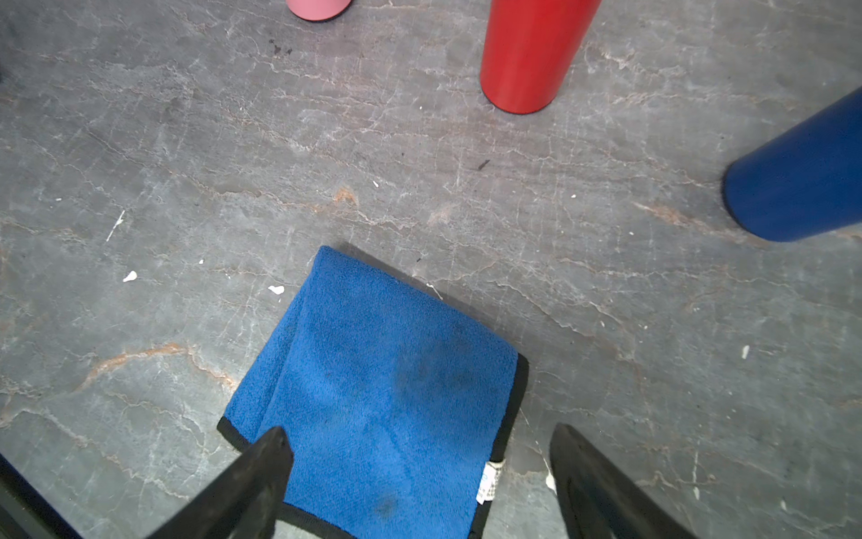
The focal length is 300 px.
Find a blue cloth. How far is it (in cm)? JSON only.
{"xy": [381, 377], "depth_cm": 19.6}
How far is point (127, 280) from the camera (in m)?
0.23
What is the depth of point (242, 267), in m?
0.23
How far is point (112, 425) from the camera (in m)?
0.21
